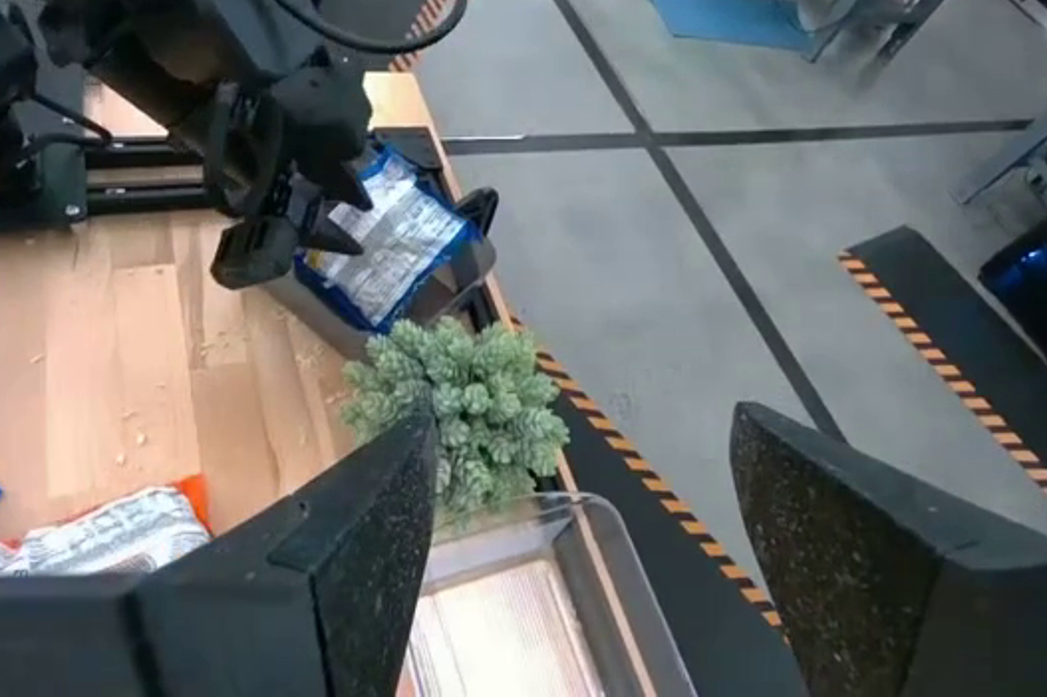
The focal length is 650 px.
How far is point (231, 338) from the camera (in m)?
0.527
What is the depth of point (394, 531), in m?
0.080
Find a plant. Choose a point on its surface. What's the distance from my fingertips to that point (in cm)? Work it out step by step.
Where the fingertips would meet: at (575, 450), depth ≈ 10.9 cm
Plant: at (455, 398), depth ≈ 40.2 cm
Forward = object depth − fingertip depth = 40.2 − 10.9 = 29.3 cm
Right of the fingertips ≈ -4.6 cm
Down from the fingertips ≈ 1.7 cm
Distance = √(forward² + right² + down²) = √(29.3² + (-4.6)² + 1.7²) = 29.7 cm
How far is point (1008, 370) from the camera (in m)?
2.191
